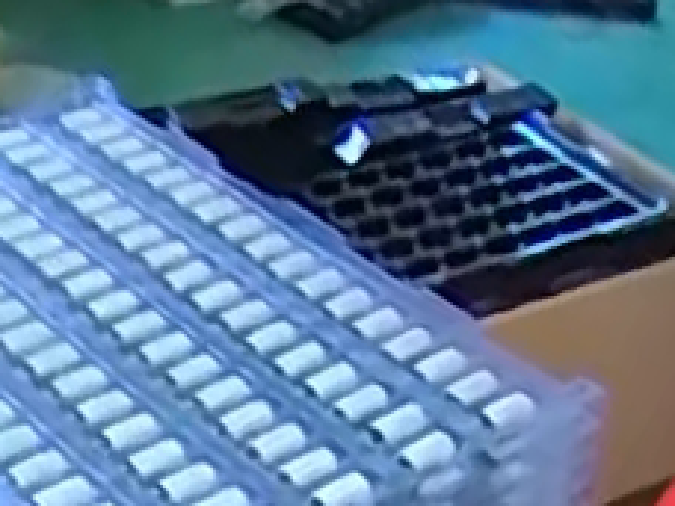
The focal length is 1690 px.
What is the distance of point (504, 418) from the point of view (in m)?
0.672

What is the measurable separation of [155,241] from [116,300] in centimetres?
5.5

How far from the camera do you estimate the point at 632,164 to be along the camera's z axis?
136.0 cm

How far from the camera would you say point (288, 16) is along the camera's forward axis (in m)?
2.647

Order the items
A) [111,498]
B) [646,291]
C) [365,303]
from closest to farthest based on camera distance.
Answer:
[111,498], [365,303], [646,291]

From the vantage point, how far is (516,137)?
1447 millimetres

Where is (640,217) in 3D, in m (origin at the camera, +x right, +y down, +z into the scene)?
(0.232, -0.027, 1.298)

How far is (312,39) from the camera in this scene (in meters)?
2.571

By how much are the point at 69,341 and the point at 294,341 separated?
98mm

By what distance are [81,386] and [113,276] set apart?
0.085 m

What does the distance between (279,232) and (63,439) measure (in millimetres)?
174

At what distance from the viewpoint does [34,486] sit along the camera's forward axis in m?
0.637

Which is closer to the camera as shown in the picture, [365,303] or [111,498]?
[111,498]

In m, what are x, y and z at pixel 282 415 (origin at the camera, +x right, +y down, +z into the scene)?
(-0.022, 0.065, 0.675)

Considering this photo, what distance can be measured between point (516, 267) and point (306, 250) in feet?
1.637

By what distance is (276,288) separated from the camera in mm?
777

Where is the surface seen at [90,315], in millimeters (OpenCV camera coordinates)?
(-110, 28, 749)

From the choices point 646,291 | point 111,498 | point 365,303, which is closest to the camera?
point 111,498

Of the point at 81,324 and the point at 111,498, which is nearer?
the point at 111,498

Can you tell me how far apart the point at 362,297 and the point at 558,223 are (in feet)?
1.962

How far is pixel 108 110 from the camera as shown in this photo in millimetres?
912

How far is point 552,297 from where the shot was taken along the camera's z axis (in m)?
1.254
